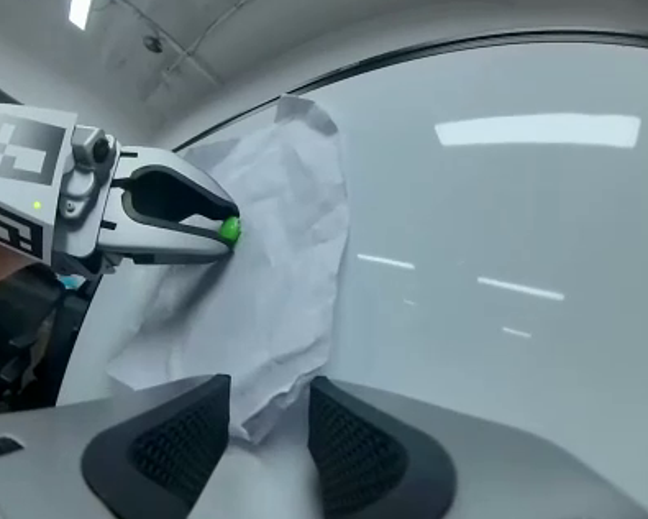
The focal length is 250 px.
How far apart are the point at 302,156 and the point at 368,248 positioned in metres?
0.101

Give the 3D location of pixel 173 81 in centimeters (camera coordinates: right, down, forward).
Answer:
(-153.6, -195.0, 199.4)

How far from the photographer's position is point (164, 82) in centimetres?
203.3

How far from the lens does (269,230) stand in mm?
173

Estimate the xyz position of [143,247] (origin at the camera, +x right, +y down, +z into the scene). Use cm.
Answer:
(-12.3, -0.9, 14.2)

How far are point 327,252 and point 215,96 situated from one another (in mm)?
2484

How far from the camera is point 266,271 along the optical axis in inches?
6.21

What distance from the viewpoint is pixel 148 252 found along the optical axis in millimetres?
145

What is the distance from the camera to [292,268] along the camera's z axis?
0.489 feet

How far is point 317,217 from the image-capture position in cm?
15.6

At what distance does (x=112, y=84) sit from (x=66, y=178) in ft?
12.955

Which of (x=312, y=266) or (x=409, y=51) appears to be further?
(x=409, y=51)

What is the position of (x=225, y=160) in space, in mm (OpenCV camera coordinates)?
(-116, -122, 272)

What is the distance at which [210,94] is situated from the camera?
200.0cm

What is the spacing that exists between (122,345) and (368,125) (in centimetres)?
38.5

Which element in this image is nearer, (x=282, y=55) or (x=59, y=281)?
(x=59, y=281)

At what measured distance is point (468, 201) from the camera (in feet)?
0.371

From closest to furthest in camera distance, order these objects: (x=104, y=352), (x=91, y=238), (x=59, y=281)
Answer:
(x=91, y=238) < (x=104, y=352) < (x=59, y=281)

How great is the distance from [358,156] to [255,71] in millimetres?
2101

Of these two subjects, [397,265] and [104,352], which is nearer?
[397,265]

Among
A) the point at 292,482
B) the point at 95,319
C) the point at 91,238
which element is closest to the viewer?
the point at 292,482

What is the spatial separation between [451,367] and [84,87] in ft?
13.556

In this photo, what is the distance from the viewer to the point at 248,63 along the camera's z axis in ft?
5.415
